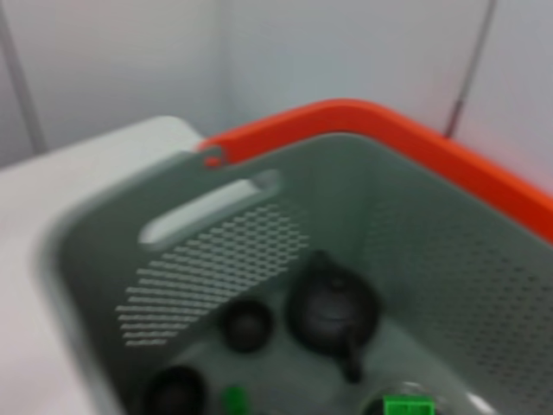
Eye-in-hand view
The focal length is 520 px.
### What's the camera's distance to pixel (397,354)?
44.6 cm

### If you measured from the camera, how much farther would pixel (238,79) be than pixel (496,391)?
25.5 cm

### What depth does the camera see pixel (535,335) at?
34.8 cm

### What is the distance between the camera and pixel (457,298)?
38.8 cm

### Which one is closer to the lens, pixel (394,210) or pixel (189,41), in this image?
Pixel (394,210)

